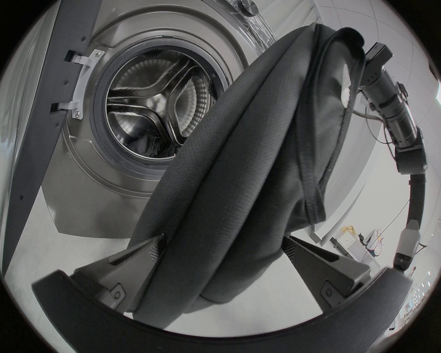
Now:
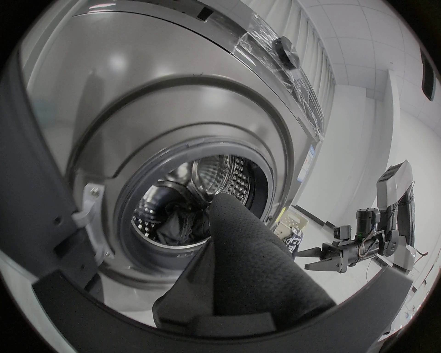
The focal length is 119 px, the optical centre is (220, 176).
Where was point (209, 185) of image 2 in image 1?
[183, 128]
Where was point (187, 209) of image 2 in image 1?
[158, 135]
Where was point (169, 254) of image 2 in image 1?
[128, 153]
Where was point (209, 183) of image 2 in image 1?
[184, 124]
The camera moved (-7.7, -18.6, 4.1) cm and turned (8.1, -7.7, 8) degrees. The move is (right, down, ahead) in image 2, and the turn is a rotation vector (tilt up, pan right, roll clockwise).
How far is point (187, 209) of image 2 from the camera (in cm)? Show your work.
Same point in image 1: (158, 135)
Lens distortion: too large to triangulate
Estimated depth ≈ 42.0 cm
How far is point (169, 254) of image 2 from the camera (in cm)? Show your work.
Same point in image 1: (128, 153)
Lens distortion: too large to triangulate
Estimated depth ≈ 25.2 cm
